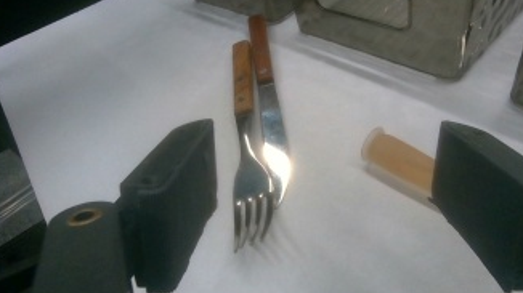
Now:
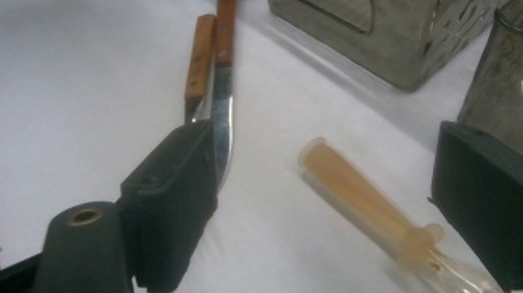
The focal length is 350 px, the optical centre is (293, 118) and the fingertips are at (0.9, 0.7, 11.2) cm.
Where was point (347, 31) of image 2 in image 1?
[384, 32]
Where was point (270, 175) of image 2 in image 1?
[333, 173]
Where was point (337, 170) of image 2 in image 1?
[404, 155]
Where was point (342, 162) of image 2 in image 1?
[407, 147]
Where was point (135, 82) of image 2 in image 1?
[180, 108]
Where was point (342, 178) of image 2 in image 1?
[410, 162]
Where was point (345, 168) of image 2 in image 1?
[412, 152]
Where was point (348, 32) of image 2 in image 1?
[386, 33]
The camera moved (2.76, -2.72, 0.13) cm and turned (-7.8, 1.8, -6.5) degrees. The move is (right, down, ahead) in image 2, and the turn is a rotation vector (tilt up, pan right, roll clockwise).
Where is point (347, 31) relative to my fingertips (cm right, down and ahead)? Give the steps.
Match in image 1: (384, 32)
Lens distortion: small
Without the rotation = (384, 32) rotated by (7.8, -1.8, 6.5) degrees = (388, -9)
Disparity in x = 388 - 347 = 41 px
Pixels from centre = 388 - 293 = 95 px
Depth = (focal length * move right - pixels from centre * move ahead) / disparity = (350 * 2.76 - 95 * 0.13) / 41 = (966 - 12.35) / 41 = 953.65 / 41 = 23.3 cm
Right of the camera = (x - centre x) * depth / focal length = (347 - 293) * 23.3 / 350 = 3.6 cm
Down from the camera = (y - centre y) * depth / focal length = (31 - 118) * 23.3 / 350 = -5.8 cm
Offset = (right, down, depth) - fingertips = (3.6, -5.8, 23.3) - (0.9, 0.7, 11.2) = (2.7, -6.5, 12.1) cm
If I closed now, would that point be between the fingertips? no
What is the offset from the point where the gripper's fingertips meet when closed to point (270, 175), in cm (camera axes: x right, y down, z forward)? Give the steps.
Match in image 1: (333, 173)
Lens distortion: small
Without the rotation = (333, 173) rotated by (7.8, -1.8, 6.5) degrees = (318, 128)
Disparity in x = 318 - 270 = 48 px
Pixels from centre = 318 - 293 = 25 px
Depth = (focal length * move right - pixels from centre * move ahead) / disparity = (350 * 2.76 - 25 * 0.13) / 48 = (966 - 3.25) / 48 = 962.75 / 48 = 20.1 cm
Right of the camera = (x - centre x) * depth / focal length = (270 - 293) * 20.1 / 350 = -1.3 cm
Down from the camera = (y - centre y) * depth / focal length = (175 - 118) * 20.1 / 350 = 3.3 cm
Offset = (right, down, depth) - fingertips = (-1.3, 3.3, 20.1) - (0.9, 0.7, 11.2) = (-2.2, 2.6, 8.9) cm
If I closed now, would that point be between the fingertips? no
